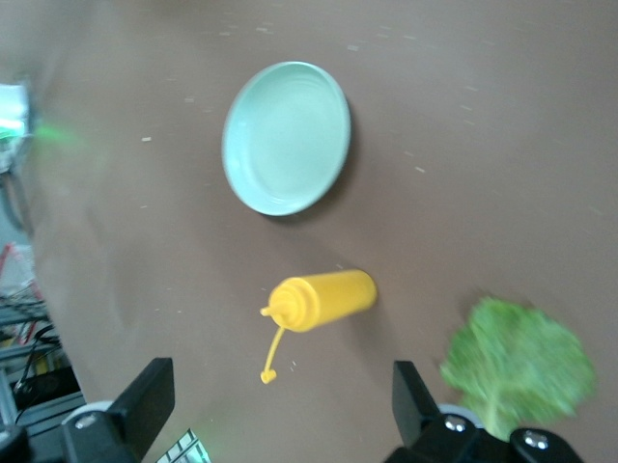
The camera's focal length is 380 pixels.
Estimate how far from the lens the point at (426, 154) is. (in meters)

about 0.408 meters

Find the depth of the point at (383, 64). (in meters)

about 0.436 meters

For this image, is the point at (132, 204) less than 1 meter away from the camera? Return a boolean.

true

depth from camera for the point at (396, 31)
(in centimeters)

about 42.8 centimeters

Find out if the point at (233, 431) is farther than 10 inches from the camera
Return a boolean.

true

